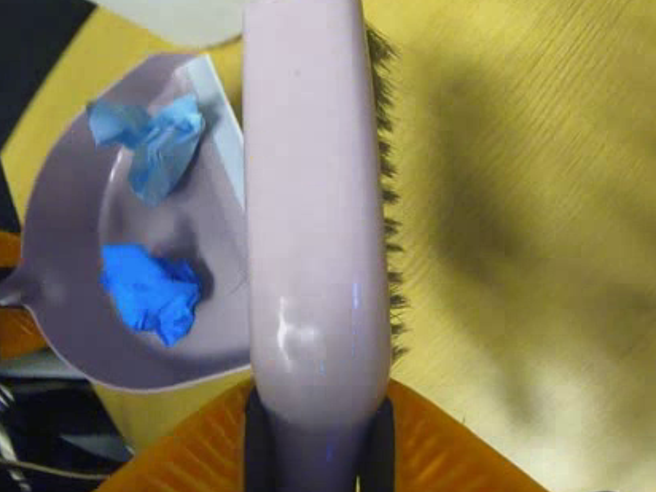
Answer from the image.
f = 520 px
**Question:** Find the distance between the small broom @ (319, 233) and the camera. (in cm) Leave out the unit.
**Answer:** 11.3

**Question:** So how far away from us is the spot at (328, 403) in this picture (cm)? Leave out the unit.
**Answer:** 11.4

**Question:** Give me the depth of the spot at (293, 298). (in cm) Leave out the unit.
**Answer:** 11.5

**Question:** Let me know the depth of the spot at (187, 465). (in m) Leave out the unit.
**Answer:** 0.102

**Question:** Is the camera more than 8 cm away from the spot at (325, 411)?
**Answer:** yes

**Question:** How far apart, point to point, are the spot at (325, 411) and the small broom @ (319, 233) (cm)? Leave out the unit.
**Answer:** 4.8

